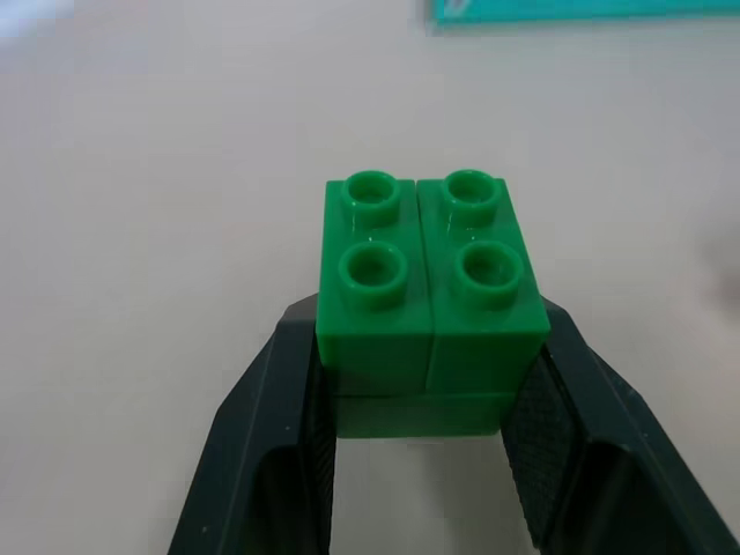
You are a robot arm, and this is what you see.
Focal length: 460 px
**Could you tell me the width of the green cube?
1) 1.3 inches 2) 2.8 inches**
1)

